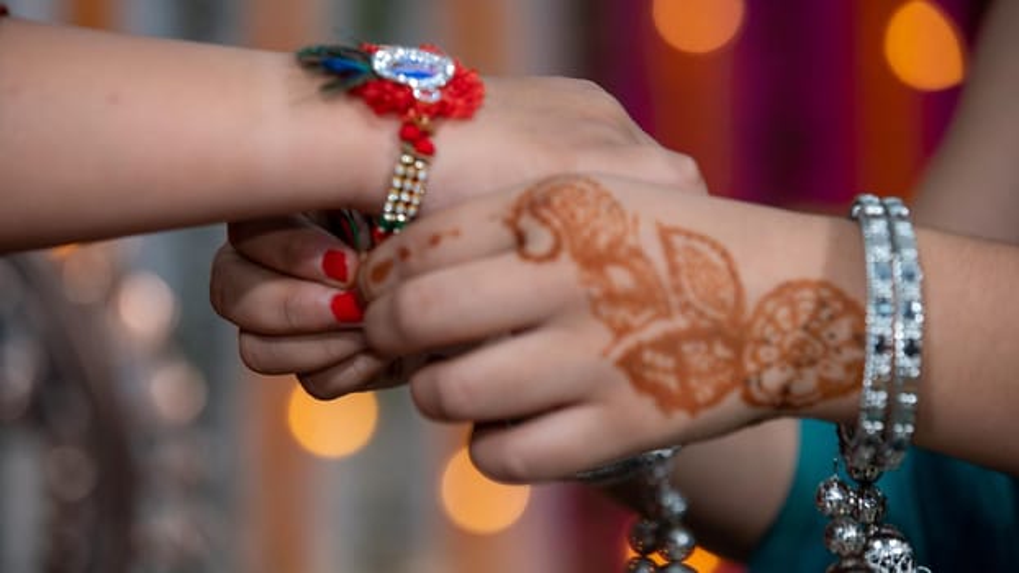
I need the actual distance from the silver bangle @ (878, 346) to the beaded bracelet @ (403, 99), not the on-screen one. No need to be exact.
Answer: 123 mm
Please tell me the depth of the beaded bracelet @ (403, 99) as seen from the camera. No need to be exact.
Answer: 398 mm
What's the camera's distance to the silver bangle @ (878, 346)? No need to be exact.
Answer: 380 mm
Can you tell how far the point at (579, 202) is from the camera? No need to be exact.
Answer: 367 mm
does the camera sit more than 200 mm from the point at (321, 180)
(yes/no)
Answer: yes
